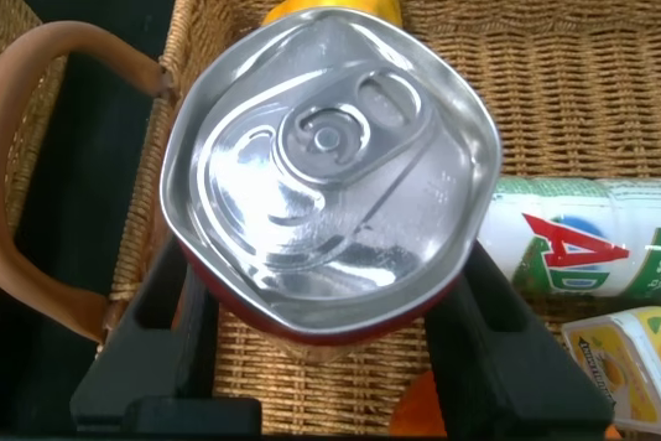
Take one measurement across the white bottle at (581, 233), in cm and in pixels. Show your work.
Real size ≈ 4.8 cm
Edges: (581, 294), (582, 179)
Apparent size = √((582 - 581)² + (294 - 179)²) = 115 px
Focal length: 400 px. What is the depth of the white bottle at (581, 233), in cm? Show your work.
Distance from the camera = focal length · real size / apparent size = 400 · 4.8 / 115 = 16.7 cm
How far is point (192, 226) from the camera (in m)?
0.086
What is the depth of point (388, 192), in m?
0.084
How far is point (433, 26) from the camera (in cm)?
25.4
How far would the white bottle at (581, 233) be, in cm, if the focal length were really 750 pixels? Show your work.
Distance from the camera = focal length · real size / apparent size = 750 · 4.8 / 115 = 31.3 cm
